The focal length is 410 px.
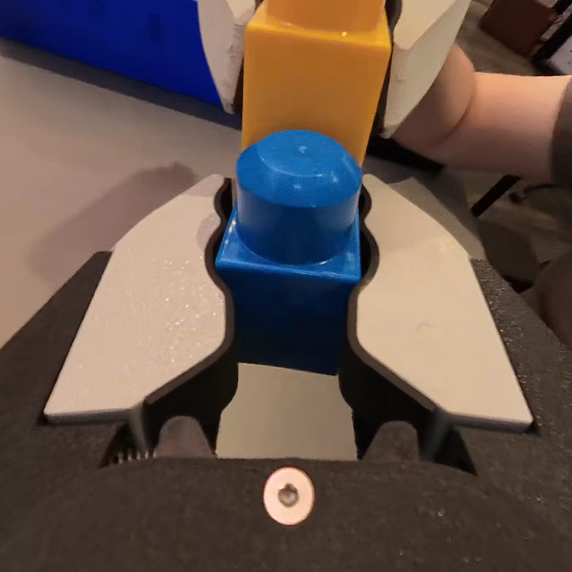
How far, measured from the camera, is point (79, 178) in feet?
0.98

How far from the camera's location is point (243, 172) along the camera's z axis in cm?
8.3

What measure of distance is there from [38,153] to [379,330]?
313 mm

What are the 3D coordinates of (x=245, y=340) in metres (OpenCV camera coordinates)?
(-0.010, 0.012, 0.107)

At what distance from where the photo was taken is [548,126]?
353 mm

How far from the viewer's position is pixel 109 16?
0.978 ft

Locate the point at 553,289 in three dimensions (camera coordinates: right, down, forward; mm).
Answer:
(267, -1, 418)

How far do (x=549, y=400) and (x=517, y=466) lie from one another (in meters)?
0.01

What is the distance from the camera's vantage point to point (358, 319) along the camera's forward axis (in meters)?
0.08

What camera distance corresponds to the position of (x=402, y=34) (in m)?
0.10

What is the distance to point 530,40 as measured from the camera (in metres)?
2.58

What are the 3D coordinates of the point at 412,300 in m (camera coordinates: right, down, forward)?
(0.025, 0.002, 0.084)

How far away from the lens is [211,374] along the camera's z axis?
0.244 feet

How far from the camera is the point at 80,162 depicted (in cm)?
30.5
